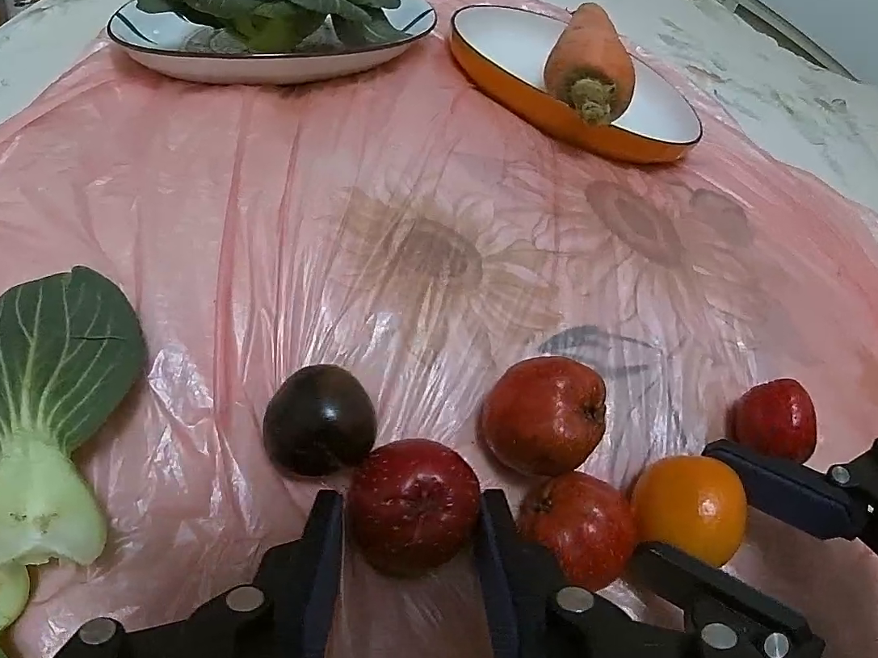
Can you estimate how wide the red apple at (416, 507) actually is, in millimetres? 29 mm
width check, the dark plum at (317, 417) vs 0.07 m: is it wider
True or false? False
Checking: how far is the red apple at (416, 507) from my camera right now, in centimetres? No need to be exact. 10 cm
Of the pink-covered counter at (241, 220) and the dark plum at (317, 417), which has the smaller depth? The dark plum
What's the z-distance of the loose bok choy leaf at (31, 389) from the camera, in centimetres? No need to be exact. 10 cm
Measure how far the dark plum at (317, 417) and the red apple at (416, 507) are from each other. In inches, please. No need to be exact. 1 in
